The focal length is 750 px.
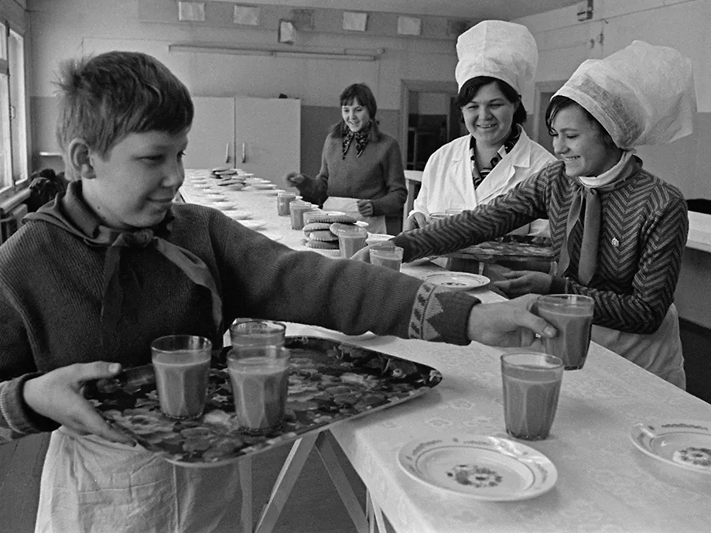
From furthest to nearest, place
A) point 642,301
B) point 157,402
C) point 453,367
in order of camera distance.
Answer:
point 642,301 > point 453,367 > point 157,402

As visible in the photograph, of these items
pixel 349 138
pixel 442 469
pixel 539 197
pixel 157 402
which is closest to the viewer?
pixel 442 469

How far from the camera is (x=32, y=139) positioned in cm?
844

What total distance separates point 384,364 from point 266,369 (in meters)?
0.32

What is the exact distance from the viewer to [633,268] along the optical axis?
2.08m

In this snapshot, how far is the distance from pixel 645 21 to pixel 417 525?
7226mm

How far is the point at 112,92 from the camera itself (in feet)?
4.13

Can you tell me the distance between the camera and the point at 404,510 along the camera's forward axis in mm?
940

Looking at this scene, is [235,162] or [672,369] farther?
[235,162]

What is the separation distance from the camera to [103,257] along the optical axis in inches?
51.6

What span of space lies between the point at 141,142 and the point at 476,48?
7.07 feet

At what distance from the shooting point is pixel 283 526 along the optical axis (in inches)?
98.6

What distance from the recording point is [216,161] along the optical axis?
8714 millimetres

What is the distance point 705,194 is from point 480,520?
6.10m

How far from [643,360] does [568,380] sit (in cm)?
78

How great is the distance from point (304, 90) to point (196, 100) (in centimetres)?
142

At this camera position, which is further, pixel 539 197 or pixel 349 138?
pixel 349 138

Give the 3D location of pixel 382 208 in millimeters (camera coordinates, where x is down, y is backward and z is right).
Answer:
(-356, -4620, 166)

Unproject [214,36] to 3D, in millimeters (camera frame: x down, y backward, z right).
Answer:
(-2726, -8917, -1671)

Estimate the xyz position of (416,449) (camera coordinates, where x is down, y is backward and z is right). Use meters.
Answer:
(0.25, -1.05, 0.08)

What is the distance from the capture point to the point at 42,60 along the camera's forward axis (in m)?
8.40

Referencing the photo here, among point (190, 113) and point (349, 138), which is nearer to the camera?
point (190, 113)

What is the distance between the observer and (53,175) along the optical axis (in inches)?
222
